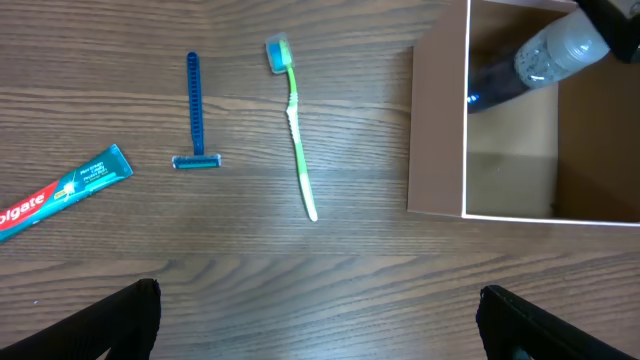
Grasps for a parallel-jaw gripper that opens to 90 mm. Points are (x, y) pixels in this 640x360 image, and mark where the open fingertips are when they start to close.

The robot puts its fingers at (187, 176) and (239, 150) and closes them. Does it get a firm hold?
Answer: No

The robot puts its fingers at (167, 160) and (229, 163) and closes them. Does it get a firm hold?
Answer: Yes

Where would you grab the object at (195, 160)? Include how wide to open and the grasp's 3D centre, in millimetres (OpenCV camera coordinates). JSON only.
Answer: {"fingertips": [[198, 146], [199, 178]], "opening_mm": 32, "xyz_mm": [-118, -18, 314]}

